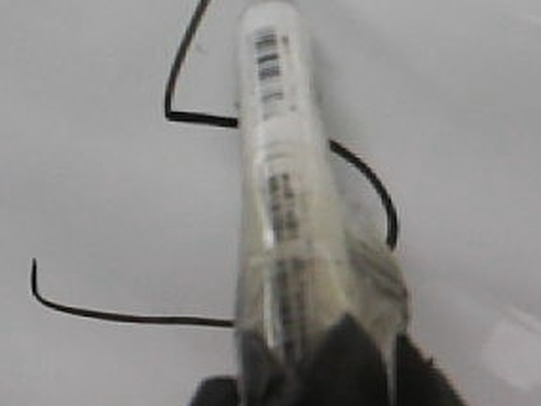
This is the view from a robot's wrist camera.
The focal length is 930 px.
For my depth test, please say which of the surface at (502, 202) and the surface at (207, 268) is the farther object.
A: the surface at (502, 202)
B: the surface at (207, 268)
B
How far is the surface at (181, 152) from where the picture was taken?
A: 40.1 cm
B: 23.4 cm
B
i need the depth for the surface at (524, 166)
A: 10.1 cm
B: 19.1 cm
B
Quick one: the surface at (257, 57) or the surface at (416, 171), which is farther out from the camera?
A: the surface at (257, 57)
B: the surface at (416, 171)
B
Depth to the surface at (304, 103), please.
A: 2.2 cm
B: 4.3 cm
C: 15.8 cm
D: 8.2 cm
C
